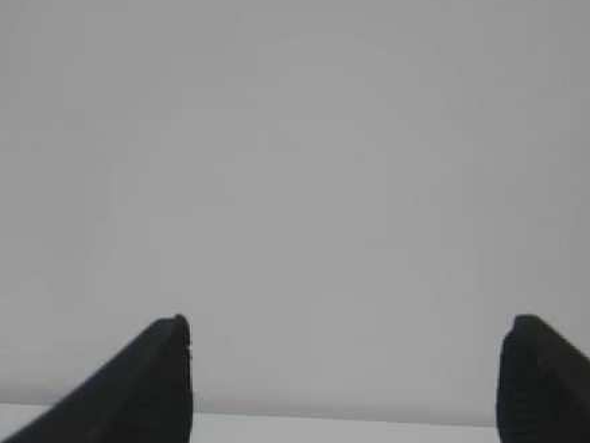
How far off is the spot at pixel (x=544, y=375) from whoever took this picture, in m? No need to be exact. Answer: 0.09 metres
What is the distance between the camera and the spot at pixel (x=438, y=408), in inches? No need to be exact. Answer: 27 inches
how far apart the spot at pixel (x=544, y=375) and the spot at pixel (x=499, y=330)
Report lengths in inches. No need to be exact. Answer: 22 inches
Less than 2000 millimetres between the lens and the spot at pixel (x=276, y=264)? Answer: yes
